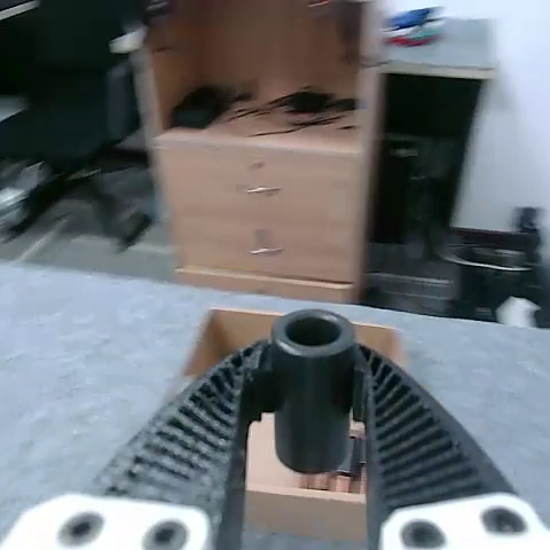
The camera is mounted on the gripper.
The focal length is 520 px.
1. How broad is the black sleeve at x=312, y=407 (cm)? Digits only.
1.8
2. From this vantage point, how far off is the black sleeve at x=312, y=407 (cm)? Digits only.
12.3
3. What's your best estimate of how long the black sleeve at x=312, y=407 is (cm)? Digits only.
4.3
